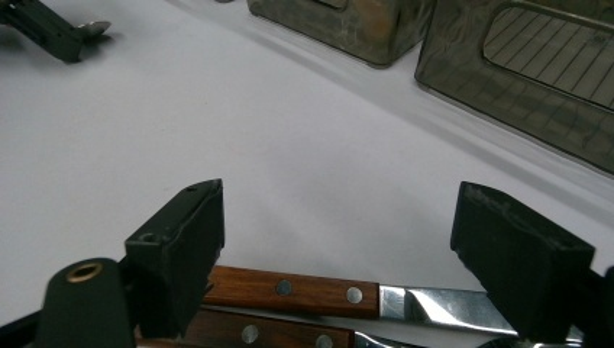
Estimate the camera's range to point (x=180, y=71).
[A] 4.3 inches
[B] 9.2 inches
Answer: B
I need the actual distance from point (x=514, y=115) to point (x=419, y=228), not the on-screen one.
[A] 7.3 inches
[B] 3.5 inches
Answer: B
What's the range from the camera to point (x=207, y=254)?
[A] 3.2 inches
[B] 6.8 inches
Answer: A
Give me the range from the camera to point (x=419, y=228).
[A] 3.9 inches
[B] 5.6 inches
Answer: B
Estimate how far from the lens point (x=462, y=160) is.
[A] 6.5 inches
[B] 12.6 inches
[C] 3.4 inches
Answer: A
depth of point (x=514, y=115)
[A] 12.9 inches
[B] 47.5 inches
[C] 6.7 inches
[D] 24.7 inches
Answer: C
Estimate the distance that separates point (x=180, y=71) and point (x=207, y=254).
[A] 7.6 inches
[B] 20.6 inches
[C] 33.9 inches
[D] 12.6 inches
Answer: A
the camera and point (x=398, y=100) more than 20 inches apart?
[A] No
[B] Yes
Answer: A
